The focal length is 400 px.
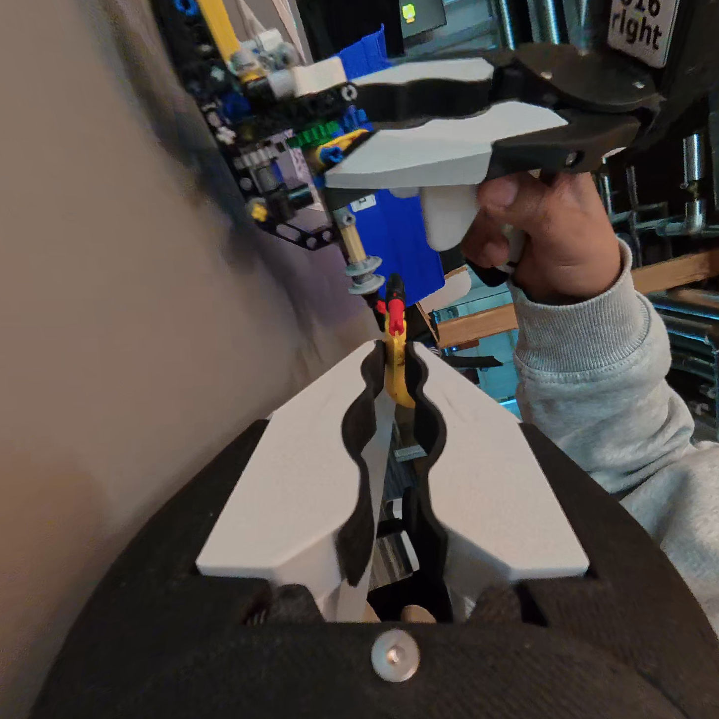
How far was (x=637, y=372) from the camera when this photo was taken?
26.7 cm

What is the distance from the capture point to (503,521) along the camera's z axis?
0.067 meters

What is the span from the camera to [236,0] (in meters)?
0.307

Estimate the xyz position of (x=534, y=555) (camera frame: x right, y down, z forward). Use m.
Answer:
(0.029, 0.033, 0.061)

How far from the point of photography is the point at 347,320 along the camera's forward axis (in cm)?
37.8

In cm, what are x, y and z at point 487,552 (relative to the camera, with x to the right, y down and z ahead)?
(2.2, 3.2, 6.2)

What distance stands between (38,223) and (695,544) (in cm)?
39.5

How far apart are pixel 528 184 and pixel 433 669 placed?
196 millimetres

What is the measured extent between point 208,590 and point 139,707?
0.016 metres

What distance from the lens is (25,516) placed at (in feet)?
0.246

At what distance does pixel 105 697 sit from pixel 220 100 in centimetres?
16.2

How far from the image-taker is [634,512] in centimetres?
31.5

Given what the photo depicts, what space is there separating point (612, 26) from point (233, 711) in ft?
0.923

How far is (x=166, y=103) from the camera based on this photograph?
0.548 feet

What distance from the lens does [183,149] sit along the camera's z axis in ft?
0.555

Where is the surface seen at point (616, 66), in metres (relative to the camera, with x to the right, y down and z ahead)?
(0.125, -0.139, 0.188)

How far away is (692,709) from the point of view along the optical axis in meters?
0.042

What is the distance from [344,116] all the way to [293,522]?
154 millimetres
